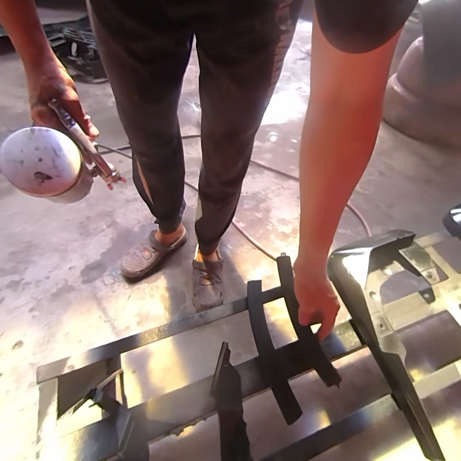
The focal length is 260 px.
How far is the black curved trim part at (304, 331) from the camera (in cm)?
48.3
